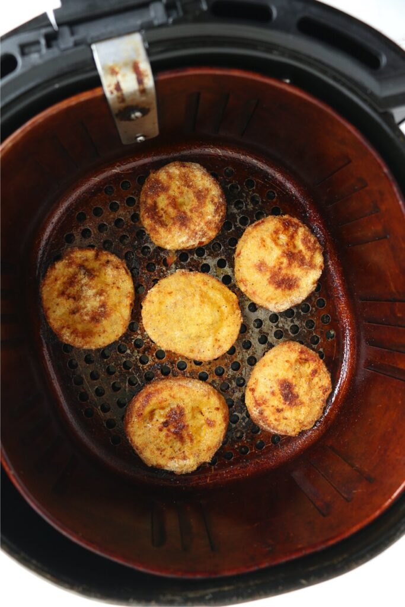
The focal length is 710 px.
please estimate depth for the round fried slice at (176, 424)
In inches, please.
17 inches

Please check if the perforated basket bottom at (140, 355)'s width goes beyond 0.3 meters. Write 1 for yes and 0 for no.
0

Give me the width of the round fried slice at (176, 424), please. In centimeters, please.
6 centimeters

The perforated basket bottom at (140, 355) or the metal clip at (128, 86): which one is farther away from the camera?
the perforated basket bottom

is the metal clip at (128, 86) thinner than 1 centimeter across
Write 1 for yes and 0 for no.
0

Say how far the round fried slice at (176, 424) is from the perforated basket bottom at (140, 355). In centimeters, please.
5 centimeters

